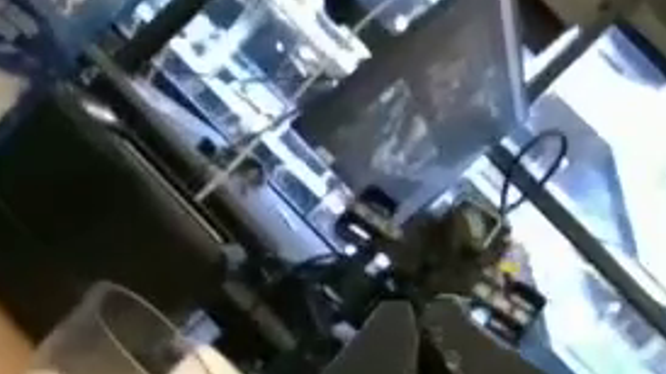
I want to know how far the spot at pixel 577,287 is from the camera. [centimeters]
358.7
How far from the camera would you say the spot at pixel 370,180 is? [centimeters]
138.1
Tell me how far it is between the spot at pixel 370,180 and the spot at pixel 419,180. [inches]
6.9
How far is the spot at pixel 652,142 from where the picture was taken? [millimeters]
3582
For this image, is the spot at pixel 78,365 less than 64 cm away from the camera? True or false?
true
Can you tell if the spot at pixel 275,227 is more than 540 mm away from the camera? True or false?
true
